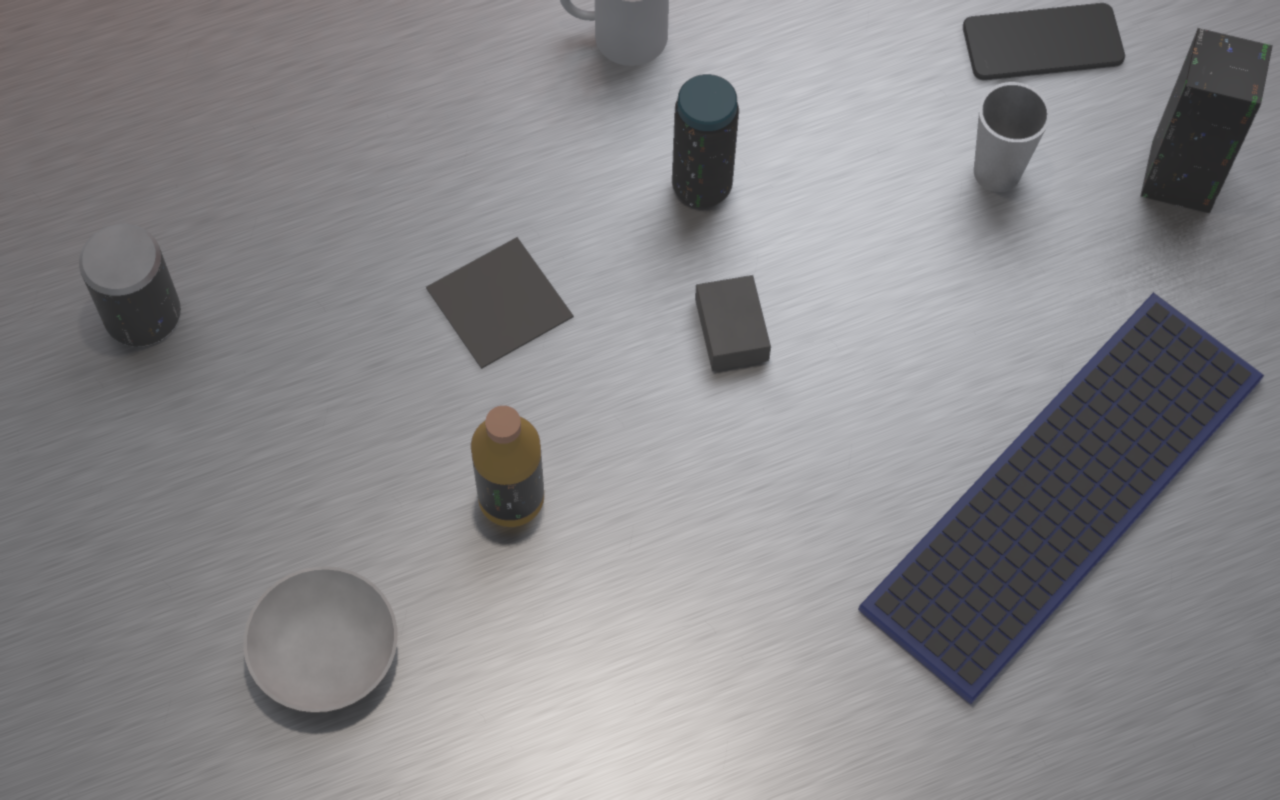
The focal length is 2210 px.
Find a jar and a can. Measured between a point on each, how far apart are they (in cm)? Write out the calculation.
Jar: pixel (704, 140), depth ≈ 204.4 cm
Can: pixel (130, 284), depth ≈ 199.2 cm
Gap in the image plane ≈ 53.6 cm
Depth gap = 204.4 - 199.2 = 5.2 cm
Total distance = sqrt(gap in the image plane^2 + depth gap^2) = sqrt(53.6^2 + 5.2^2) = 53.9 cm
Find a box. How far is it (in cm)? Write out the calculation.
Pixel: (732, 322)
Edges: (722, 280), (743, 365)
Apparent size = sqrt((743 - 722)^2 + (365 - 280)^2) = 88 px
Actual size ≈ 8.5 cm
Distance from the camera = focal length * actual size / apparent size = 2210 * 8.5 / 88 = 213.5 cm
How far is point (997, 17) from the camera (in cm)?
225.0
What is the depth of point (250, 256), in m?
2.131
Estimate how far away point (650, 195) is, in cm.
216.5
